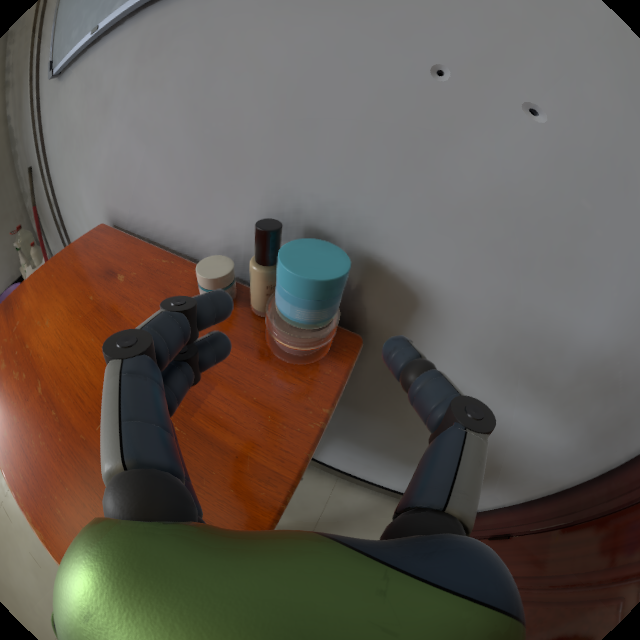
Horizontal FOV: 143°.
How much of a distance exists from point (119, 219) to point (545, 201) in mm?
644

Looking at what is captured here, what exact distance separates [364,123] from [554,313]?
0.249 metres

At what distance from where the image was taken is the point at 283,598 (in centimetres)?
1.6

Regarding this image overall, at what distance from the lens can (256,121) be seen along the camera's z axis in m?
0.187

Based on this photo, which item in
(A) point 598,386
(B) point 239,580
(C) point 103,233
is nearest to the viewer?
(B) point 239,580

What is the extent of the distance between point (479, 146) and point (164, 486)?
0.780 ft

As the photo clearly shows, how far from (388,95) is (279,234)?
0.504ft

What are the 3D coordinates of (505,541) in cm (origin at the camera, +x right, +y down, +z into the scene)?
(60.5, 72.2, 45.1)

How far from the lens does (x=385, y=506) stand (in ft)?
2.498

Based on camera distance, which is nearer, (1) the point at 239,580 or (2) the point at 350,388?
(1) the point at 239,580

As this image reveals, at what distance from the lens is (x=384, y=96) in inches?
5.44

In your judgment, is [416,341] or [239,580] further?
[416,341]

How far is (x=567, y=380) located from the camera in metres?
0.212

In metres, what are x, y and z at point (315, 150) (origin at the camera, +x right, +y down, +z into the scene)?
(-0.004, -0.148, 0.190)

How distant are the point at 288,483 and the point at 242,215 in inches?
10.80

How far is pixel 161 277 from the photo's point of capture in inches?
12.00

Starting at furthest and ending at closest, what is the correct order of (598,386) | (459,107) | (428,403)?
(598,386)
(459,107)
(428,403)

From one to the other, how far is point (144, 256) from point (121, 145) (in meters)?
0.199

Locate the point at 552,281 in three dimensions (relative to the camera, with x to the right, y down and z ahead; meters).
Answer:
(0.214, -0.035, 0.166)

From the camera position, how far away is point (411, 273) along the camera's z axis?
9.18 inches

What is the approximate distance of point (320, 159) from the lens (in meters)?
0.195

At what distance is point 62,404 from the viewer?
6.31 inches

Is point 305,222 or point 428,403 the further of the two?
point 305,222
